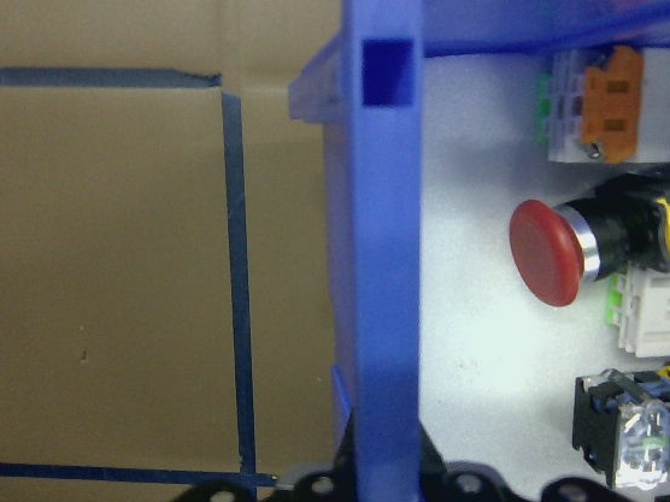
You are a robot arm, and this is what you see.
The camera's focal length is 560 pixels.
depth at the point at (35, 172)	309 mm
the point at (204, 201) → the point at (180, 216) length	16 mm
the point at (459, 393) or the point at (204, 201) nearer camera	The point at (459, 393)
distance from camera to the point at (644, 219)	177 mm
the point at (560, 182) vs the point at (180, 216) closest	The point at (560, 182)
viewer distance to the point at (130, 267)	319 mm
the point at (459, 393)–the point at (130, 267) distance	198 mm
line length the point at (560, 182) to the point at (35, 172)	270 mm
